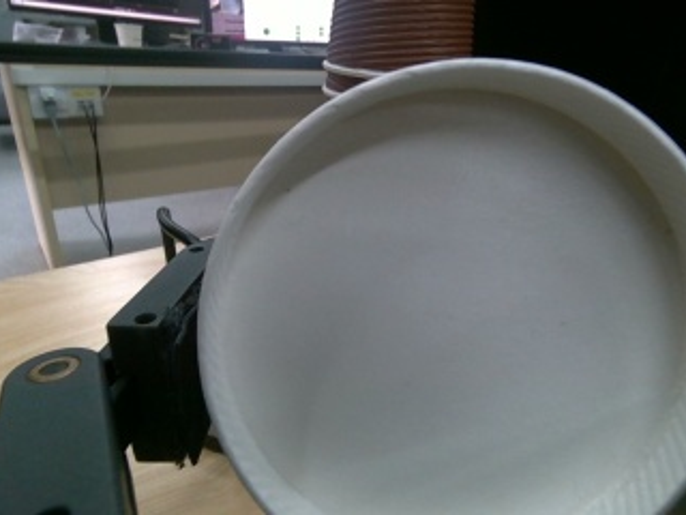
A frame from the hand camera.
Give me the depth of the spot at pixel (101, 166).

About 1.413 metres

Pick the farther one: the spot at pixel (1, 292) or the spot at pixel (228, 93).

The spot at pixel (228, 93)

Out of the spot at pixel (118, 262) and the spot at pixel (254, 344), which is closer in?

The spot at pixel (254, 344)

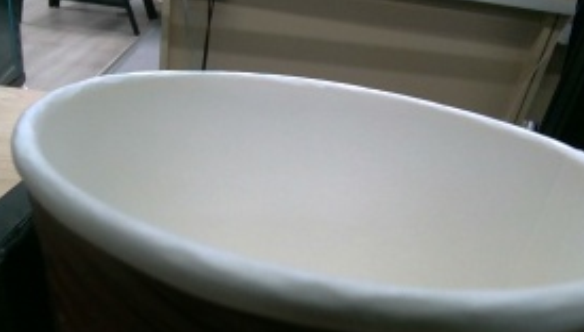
Give me the depth of the spot at pixel (9, 13).

About 1.716 metres

Pick the farther one: the spot at pixel (73, 22) or the spot at pixel (228, 130).

The spot at pixel (73, 22)

Out of the spot at pixel (52, 56) and the spot at pixel (427, 13), which is closer in?

The spot at pixel (427, 13)

